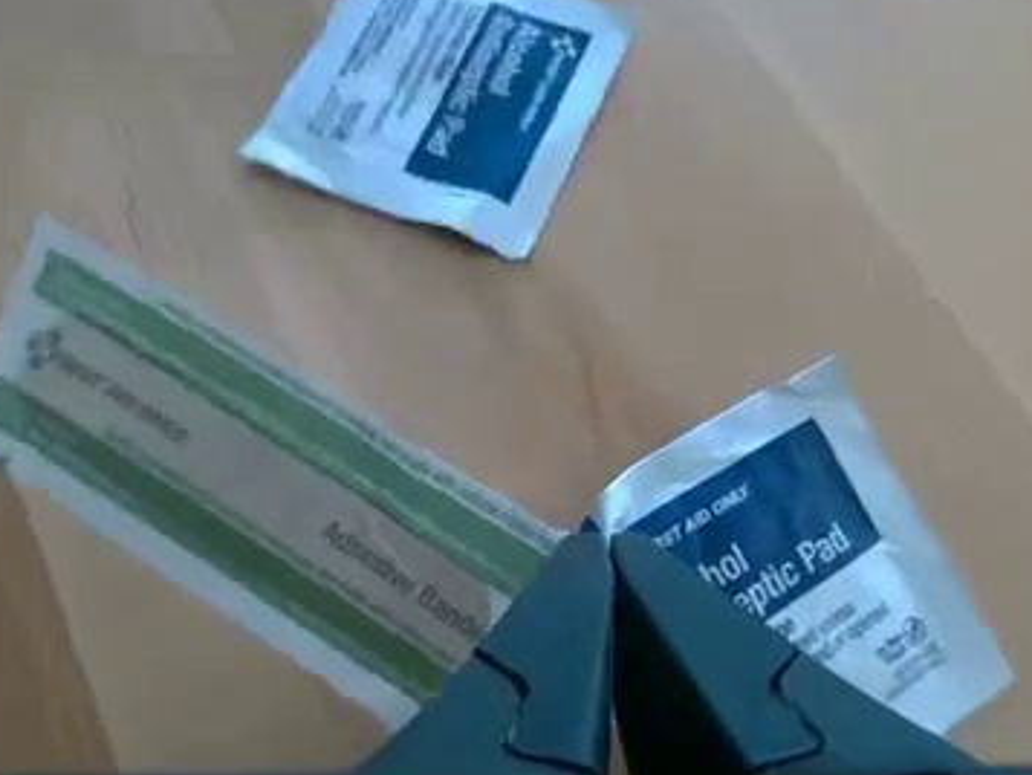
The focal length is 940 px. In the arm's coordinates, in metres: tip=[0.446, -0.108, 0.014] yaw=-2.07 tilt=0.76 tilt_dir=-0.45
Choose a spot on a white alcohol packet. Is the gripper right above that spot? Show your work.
White alcohol packet: pixel (437, 105)
Spot straight below the gripper: (616, 607)
Error right in the image: about -0.027 m
Error up in the image: about 0.083 m
Image right, in the arm's axes = (cos(yaw), sin(yaw)) = (cos(-2.07), sin(-2.07)) = (-0.479, -0.878)
Image up, in the arm's axes = (-sin(yaw), cos(yaw)) = (0.878, -0.479)
Move = error right * image right + error up * image up = -0.027 * (-0.479, -0.878) + 0.083 * (0.878, -0.479) = (0.086, -0.016) m
New position = tip + move = (0.446, -0.108) + (0.086, -0.016) = (0.532, -0.124) m
Distance to move = sqrt(0.086^2 + (-0.016)^2) = 0.087 m
Lined up (within 0.02 m)? 0.087 >= 0.02, so no
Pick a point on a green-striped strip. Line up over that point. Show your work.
Green-striped strip: pixel (186, 521)
Spot straight below the gripper: (616, 607)
Error right in the image: about -0.060 m
Error up in the image: about 0.012 m
Image right, in the arm's axes = (cos(yaw), sin(yaw)) = (cos(-2.07), sin(-2.07)) = (-0.479, -0.878)
Image up, in the arm's axes = (-sin(yaw), cos(yaw)) = (0.878, -0.479)
Move = error right * image right + error up * image up = -0.060 * (-0.479, -0.878) + 0.012 * (0.878, -0.479) = (0.039, 0.047) m
New position = tip + move = (0.446, -0.108) + (0.039, 0.047) = (0.485, -0.061) m
Distance to move = sqrt(0.039^2 + 0.047^2) = 0.061 m
Lined up to begin with (within 0.02 m)? 0.061 >= 0.02, so no
